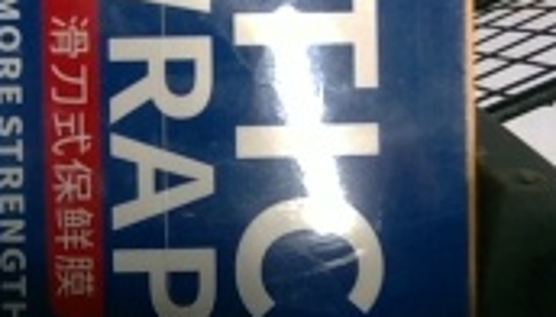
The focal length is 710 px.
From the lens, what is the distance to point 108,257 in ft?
0.23

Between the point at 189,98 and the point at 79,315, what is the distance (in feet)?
0.08

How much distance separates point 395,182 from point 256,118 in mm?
15

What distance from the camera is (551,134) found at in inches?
9.70

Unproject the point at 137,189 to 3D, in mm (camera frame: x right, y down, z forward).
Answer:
(-14, 3, 69)

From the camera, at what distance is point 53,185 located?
2.66 inches

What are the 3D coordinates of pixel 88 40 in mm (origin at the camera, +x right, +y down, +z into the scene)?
(-18, -11, 66)

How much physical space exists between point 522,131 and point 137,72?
7.77 inches

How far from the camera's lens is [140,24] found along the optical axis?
67 millimetres

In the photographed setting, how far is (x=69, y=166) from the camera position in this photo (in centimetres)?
6.7

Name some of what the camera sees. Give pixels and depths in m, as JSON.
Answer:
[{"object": "box", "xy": [202, 108], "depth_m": 0.069}]

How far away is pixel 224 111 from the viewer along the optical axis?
0.229 feet

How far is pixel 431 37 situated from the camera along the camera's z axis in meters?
0.07

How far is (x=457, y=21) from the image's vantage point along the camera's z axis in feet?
0.24
